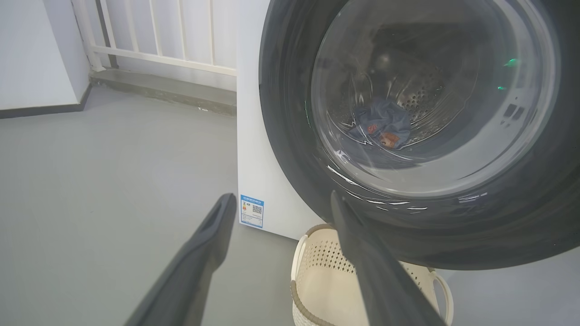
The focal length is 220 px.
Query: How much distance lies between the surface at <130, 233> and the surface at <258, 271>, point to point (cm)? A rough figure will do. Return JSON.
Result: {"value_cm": 35}
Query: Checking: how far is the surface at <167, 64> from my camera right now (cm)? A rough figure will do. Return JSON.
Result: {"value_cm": 134}
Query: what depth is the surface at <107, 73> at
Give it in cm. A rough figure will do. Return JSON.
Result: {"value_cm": 135}
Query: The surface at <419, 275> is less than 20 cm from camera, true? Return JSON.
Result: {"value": false}
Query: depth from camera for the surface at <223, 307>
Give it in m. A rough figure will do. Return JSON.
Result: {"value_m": 0.47}
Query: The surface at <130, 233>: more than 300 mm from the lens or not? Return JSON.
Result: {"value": true}
